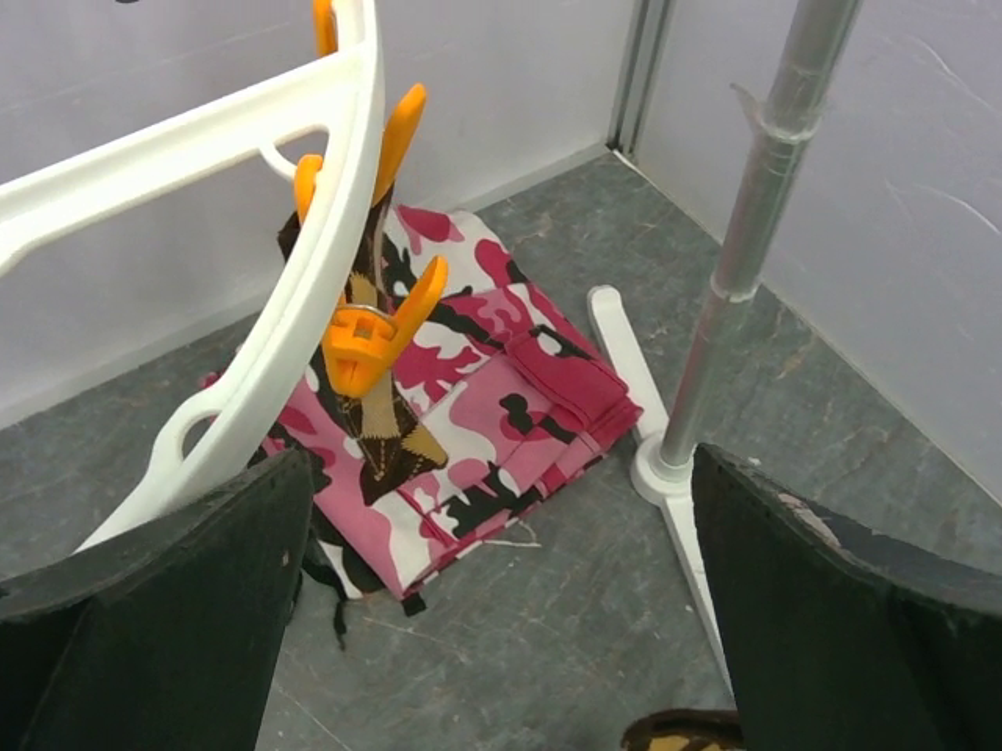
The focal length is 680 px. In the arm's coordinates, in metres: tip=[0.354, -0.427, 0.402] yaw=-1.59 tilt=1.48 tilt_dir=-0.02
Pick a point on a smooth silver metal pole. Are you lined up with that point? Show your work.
Smooth silver metal pole: at (786, 121)
Spot straight below the gripper: (484, 714)
Gap right in the picture ≈ 0.110 m
Gap up in the picture ≈ 0.157 m
Picture right, in the arm's axes = (cos(yaw), sin(yaw)) = (cos(-1.59), sin(-1.59)) = (-0.019, -1.000)
Picture up, in the arm's axes = (-sin(yaw), cos(yaw)) = (1.000, -0.019)
Move = gap right · picture right + gap up · picture up = 0.110 · (-0.019, -1.000) + 0.157 · (1.000, -0.019) = (0.155, -0.113) m
Target = tip + move = (0.354, -0.427) + (0.155, -0.113) = (0.509, -0.540) m
Length of the move = √(0.155² + (-0.113)²) = 0.192 m
Lined up (within 0.02 m)? 0.192 ≥ 0.02, so no
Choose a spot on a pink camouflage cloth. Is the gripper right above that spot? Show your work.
Pink camouflage cloth: at (514, 395)
Spot straight below the gripper: (484, 714)
Gap right in the picture ≈ 0.021 m
Gap up in the picture ≈ 0.232 m
Picture right, in the arm's axes = (cos(yaw), sin(yaw)) = (cos(-1.59), sin(-1.59)) = (-0.019, -1.000)
Picture up, in the arm's axes = (-sin(yaw), cos(yaw)) = (1.000, -0.019)
Move = gap right · picture right + gap up · picture up = 0.021 · (-0.019, -1.000) + 0.232 · (1.000, -0.019) = (0.232, -0.025) m
Target = tip + move = (0.354, -0.427) + (0.232, -0.025) = (0.586, -0.452) m
Length of the move = √(0.232² + (-0.025)²) = 0.233 m
Lined up (within 0.02 m)? 0.233 ≥ 0.02, so no
